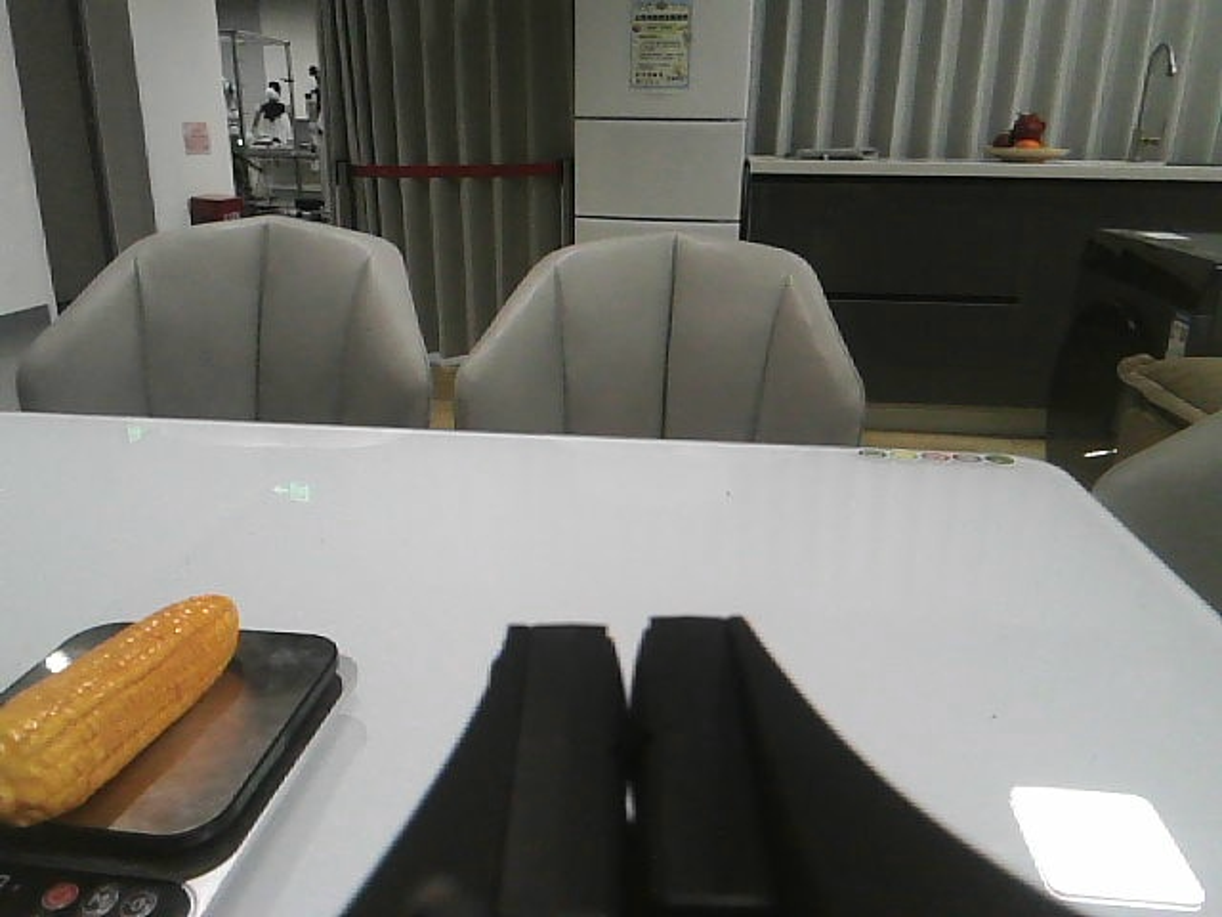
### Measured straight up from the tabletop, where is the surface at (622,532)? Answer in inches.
0.0

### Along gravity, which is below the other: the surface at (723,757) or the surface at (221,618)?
surface at (221,618)

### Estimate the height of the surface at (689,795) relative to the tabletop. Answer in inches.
8.7

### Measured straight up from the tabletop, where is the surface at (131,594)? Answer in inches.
0.0

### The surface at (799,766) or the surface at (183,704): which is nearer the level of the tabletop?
surface at (183,704)

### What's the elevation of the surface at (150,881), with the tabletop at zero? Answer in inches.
0.9

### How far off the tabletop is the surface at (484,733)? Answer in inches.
8.7

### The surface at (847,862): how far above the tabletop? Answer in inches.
8.9

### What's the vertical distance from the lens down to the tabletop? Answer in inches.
11.0

